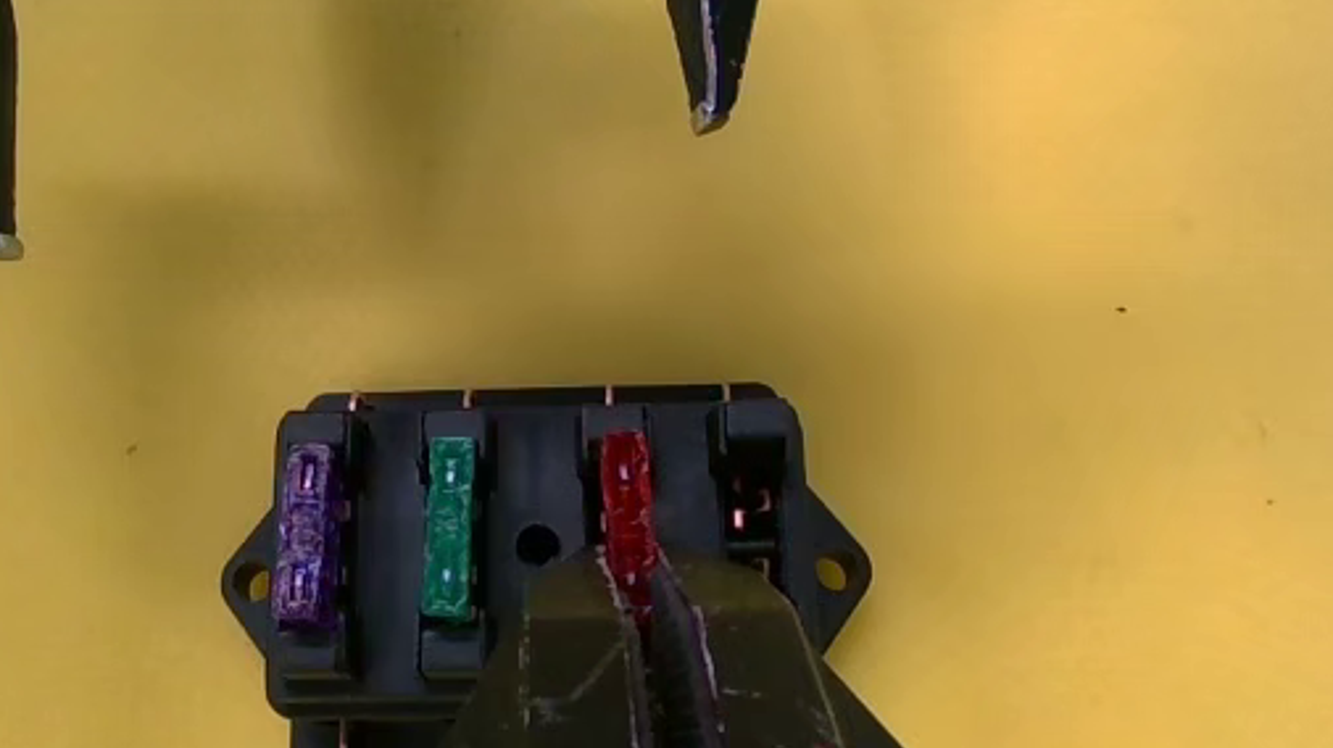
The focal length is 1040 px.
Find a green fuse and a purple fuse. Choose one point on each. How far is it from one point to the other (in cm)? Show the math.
Green fuse: at (449, 520), depth: about 12.2 cm
Purple fuse: at (309, 514), depth: about 12.0 cm
Gap across the image: about 1.6 cm
Depth gap = 12.2 - 12.0 = 0.2 cm
Straight-line distance = sqrt(gap across the image^2 + depth gap^2) = sqrt(1.6^2 + 0.2^2) = 1.6 cm
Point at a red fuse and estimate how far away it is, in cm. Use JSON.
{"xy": [625, 459], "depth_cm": 11.3}
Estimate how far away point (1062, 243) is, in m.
0.15
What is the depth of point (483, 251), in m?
0.15
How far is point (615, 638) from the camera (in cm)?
7.6
